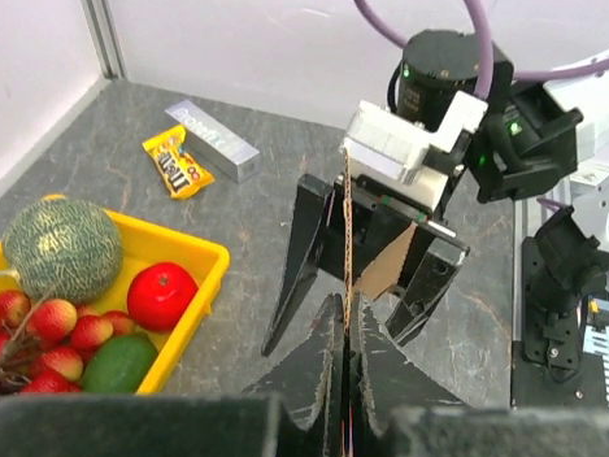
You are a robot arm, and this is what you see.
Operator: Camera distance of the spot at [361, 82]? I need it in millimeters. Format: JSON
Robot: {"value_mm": 833}
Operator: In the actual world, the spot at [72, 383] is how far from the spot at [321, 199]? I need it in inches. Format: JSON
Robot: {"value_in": 14.3}
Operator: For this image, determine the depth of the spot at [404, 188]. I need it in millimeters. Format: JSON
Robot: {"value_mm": 294}
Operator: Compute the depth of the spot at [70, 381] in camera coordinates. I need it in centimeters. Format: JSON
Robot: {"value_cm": 51.4}
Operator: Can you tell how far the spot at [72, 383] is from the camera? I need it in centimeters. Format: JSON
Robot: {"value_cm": 51.7}
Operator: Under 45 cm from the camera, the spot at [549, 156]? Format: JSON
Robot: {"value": true}
